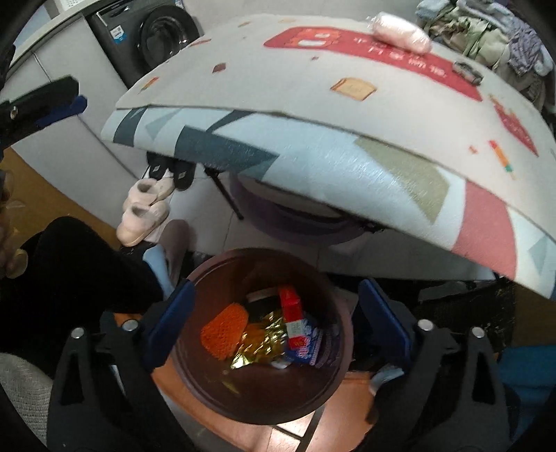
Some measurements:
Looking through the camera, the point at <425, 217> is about 12.5 cm away.
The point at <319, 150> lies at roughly 15.6 cm from the camera.
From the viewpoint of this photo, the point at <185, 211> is 75.6 cm away.
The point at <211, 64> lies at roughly 26.3 cm from the camera.
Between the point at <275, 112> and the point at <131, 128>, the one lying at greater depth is the point at <131, 128>.
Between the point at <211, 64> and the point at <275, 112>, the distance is 20.4 cm.
